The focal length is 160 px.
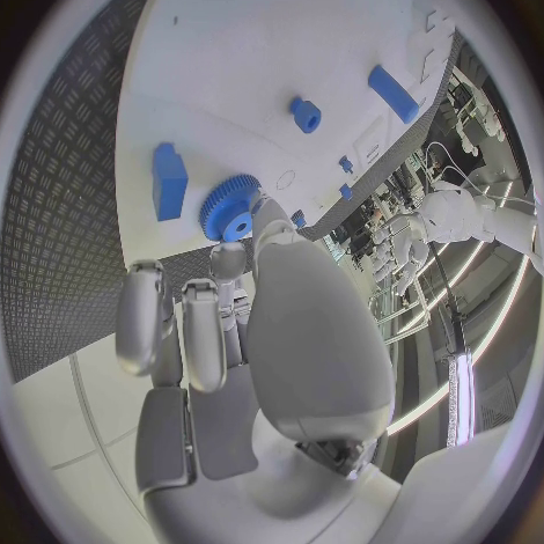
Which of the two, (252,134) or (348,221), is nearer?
(252,134)

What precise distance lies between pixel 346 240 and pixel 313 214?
5.428ft

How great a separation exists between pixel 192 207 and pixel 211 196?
0.016m

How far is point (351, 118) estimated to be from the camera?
11.4cm

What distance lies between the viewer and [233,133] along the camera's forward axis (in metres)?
0.075

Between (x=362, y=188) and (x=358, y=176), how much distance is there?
0.534ft

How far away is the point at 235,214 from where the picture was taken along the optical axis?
11.0 centimetres

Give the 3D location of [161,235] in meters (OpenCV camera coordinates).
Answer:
(-0.085, -0.022, 0.102)

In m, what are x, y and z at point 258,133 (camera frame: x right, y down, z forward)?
(-0.008, -0.070, 0.084)

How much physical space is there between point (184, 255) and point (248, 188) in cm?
10.0

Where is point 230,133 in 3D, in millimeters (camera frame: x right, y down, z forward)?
(-23, -63, 74)

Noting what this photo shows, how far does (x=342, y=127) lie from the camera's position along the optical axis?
12.1cm

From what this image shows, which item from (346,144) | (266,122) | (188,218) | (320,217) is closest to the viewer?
(266,122)

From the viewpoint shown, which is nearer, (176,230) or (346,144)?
(176,230)

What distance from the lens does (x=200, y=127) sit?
0.060m

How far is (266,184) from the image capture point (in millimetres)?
134

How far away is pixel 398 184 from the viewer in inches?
24.31

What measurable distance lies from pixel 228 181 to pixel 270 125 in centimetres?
4.2

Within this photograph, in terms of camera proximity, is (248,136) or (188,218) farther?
(188,218)

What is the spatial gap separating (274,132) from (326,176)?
0.133m

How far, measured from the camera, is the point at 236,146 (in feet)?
0.274

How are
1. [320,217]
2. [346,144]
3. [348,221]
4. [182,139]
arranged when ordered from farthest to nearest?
[348,221], [320,217], [346,144], [182,139]

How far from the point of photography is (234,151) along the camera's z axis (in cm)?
8.5
